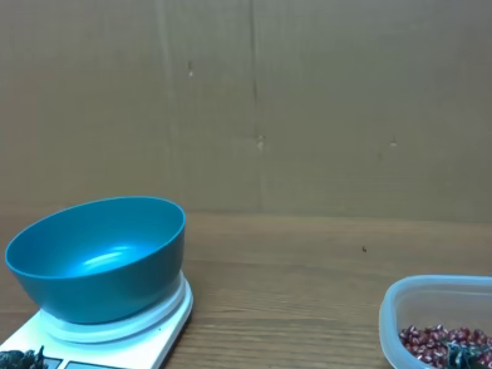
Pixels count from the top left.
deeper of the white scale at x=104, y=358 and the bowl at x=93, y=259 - the bowl
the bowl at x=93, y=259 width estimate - 135 mm
